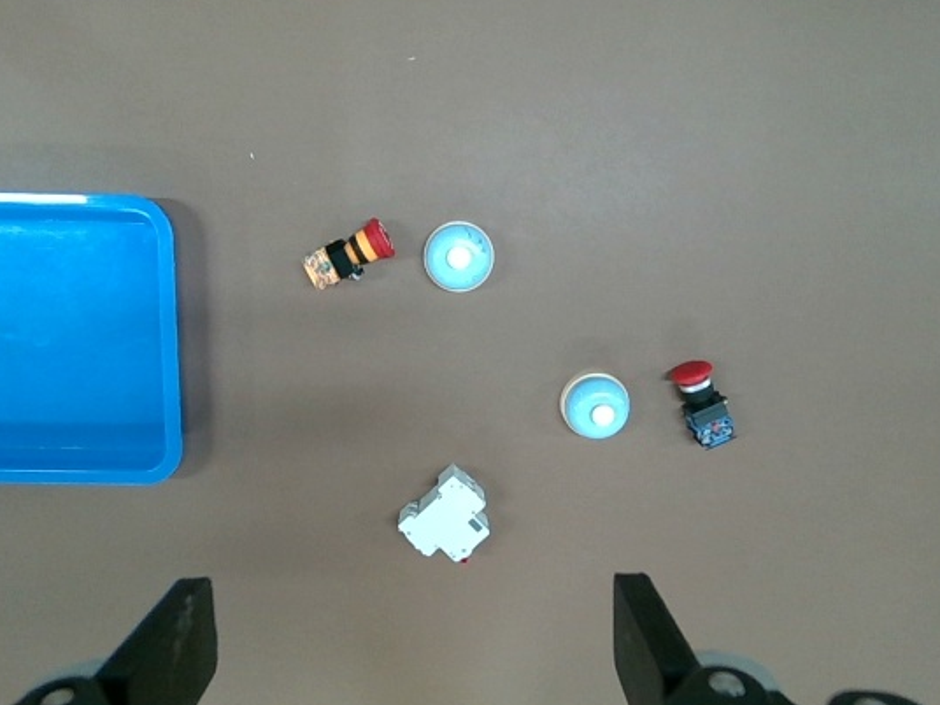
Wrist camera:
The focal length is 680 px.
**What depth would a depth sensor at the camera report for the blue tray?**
0.624 meters

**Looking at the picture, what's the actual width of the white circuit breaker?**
0.083 meters

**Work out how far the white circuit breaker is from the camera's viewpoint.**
0.632 meters

